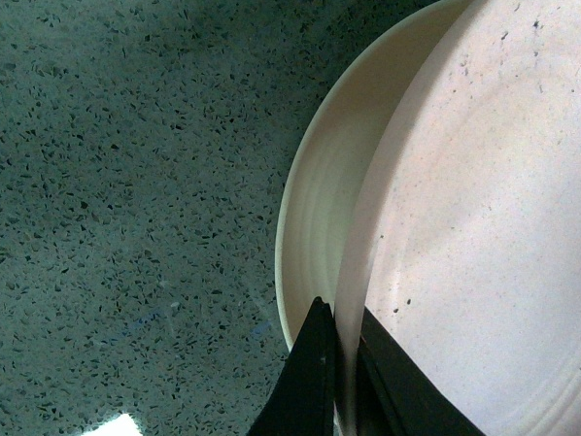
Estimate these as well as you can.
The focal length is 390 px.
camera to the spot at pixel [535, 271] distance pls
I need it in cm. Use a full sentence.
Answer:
The range from the camera to the spot at pixel [535, 271] is 13.2 cm.
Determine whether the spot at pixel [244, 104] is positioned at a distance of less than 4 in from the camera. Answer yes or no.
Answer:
No
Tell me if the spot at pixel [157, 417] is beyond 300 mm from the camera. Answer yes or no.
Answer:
No
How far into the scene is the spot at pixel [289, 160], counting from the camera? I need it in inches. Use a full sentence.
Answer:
The camera is separated from the spot at pixel [289, 160] by 6.6 in.
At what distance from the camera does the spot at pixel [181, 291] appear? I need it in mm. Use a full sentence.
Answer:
Seen from the camera, the spot at pixel [181, 291] lies at a depth of 163 mm.
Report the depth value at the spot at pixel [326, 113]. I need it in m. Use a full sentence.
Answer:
The range from the camera to the spot at pixel [326, 113] is 0.149 m.
